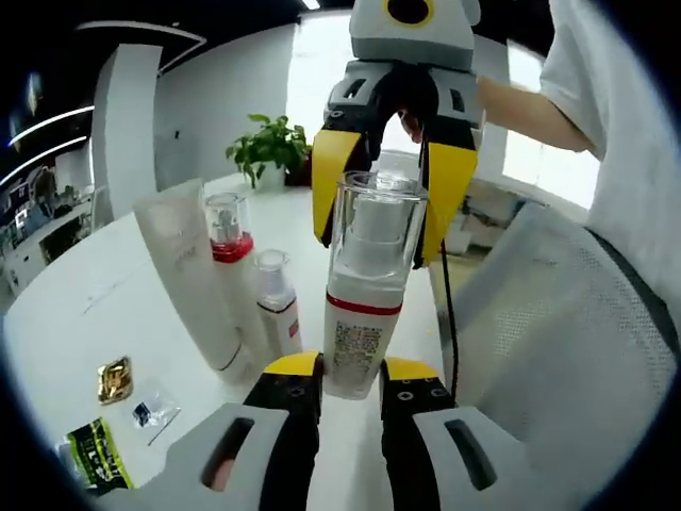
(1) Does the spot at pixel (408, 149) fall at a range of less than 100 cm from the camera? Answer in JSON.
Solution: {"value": false}
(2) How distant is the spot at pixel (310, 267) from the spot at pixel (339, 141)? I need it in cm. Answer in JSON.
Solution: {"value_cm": 31.1}
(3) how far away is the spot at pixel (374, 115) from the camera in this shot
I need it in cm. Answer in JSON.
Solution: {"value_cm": 9.6}
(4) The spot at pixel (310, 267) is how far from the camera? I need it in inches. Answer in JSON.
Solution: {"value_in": 15.1}
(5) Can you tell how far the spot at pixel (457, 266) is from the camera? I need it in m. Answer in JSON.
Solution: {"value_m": 1.935}
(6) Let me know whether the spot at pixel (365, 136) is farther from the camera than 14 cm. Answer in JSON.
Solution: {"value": false}
